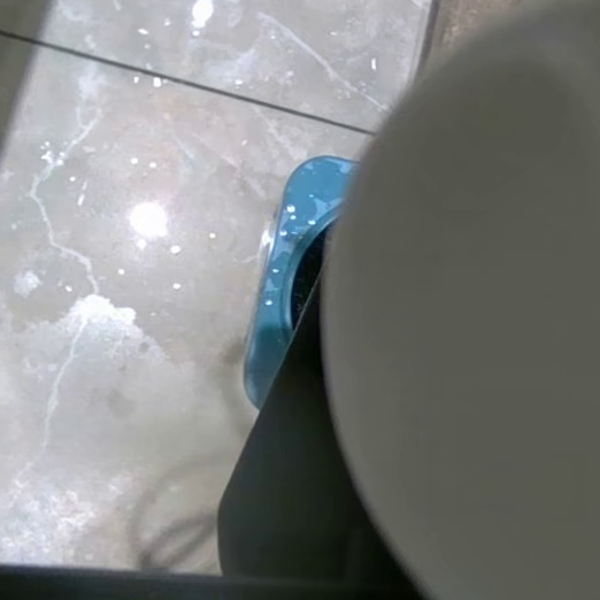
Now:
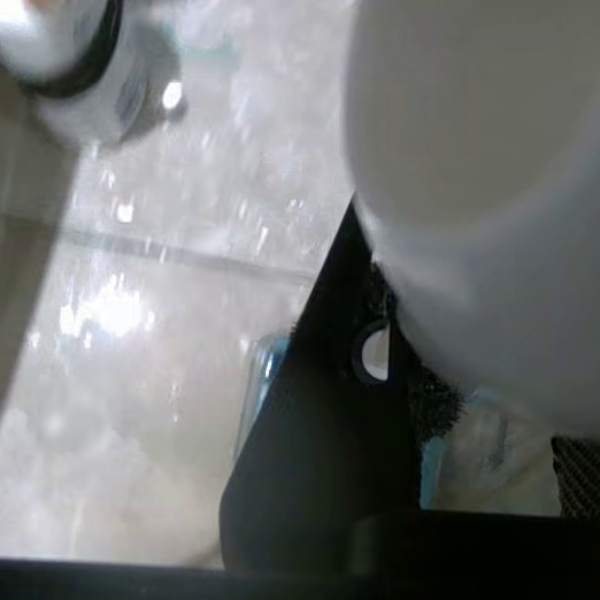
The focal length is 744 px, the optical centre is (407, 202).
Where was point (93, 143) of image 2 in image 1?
out of view
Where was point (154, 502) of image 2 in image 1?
[148, 385]
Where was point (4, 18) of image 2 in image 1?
out of view
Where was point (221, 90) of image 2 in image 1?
out of view
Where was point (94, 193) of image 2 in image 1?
out of view
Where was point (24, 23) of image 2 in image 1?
out of view
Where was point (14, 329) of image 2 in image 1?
out of view
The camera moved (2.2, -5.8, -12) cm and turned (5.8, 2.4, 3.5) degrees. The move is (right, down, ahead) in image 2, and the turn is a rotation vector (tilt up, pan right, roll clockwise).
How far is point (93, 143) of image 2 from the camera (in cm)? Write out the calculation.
In image 1: out of view, so can't triangulate
Estimated depth: about 54.2 cm
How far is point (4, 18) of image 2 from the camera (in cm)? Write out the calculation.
In image 1: out of view, so can't triangulate
Estimated depth: about 33.3 cm
